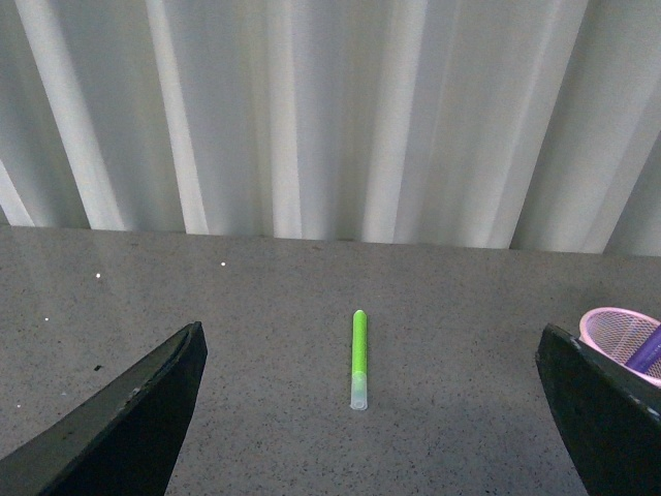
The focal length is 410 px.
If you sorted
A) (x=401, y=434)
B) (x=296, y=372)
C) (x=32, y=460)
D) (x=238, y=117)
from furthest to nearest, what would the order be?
(x=238, y=117), (x=296, y=372), (x=401, y=434), (x=32, y=460)

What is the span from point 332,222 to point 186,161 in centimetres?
24.3

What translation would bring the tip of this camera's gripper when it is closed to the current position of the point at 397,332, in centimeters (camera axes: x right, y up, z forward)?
(7.2, -7.2, 39.3)

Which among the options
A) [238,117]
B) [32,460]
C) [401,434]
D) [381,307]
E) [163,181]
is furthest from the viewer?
[163,181]

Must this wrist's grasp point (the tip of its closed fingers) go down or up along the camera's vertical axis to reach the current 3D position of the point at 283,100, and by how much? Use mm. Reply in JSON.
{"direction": "up", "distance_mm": 227}

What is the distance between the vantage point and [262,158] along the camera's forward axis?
25.29 inches

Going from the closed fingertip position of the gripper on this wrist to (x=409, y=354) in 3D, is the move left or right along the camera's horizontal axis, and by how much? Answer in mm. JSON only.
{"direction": "right", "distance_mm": 81}

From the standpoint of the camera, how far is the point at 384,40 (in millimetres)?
524

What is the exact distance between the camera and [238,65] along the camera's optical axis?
56.7 centimetres

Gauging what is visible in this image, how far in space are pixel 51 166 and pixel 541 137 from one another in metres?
0.754

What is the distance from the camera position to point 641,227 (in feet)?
2.216

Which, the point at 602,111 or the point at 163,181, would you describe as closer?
the point at 602,111

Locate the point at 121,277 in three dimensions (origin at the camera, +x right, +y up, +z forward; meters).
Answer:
(-0.289, -0.033, 0.568)

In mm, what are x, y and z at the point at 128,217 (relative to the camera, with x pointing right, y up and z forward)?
(-334, 60, 681)

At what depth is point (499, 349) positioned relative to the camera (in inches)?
18.76

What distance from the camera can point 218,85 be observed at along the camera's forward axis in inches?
22.46

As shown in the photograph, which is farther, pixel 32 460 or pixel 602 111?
pixel 602 111

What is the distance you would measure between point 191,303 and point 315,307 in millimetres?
158

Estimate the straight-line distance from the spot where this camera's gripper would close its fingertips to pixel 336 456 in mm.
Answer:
296

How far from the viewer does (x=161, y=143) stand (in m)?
0.629

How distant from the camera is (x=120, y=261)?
1.968 feet

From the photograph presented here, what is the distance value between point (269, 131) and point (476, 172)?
1.048ft

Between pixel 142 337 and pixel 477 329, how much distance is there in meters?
0.398

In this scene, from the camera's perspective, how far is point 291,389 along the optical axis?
1.361 feet

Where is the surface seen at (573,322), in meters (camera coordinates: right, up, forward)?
(0.312, -0.088, 0.524)

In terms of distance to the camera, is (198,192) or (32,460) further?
(198,192)

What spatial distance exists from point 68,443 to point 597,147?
0.689 metres
